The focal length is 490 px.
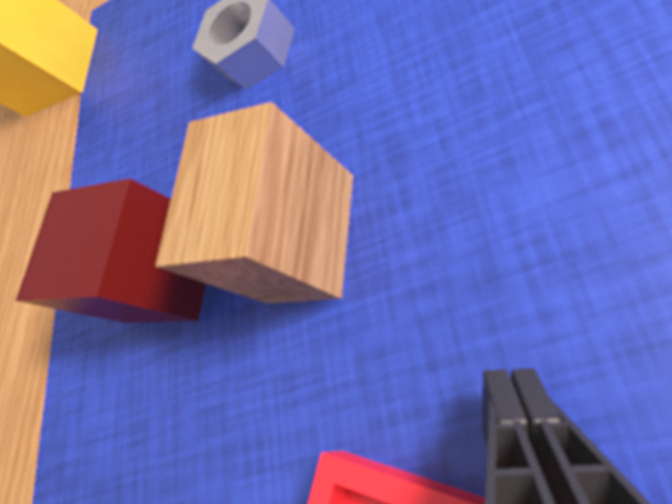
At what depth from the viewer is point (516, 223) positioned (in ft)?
0.50

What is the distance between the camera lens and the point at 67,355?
25.0 centimetres

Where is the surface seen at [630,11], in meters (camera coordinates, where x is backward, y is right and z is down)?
(-0.154, 0.104, -0.085)

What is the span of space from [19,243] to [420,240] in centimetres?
24.1

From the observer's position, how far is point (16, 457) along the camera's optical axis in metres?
0.25

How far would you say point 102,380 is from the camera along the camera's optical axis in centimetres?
23.2

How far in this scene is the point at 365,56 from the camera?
213 mm

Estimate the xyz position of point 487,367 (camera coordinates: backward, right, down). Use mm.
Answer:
(-144, 47, 35)

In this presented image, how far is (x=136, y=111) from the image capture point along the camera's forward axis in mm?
289

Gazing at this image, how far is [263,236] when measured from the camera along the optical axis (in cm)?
14.7

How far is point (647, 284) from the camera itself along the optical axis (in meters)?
0.13
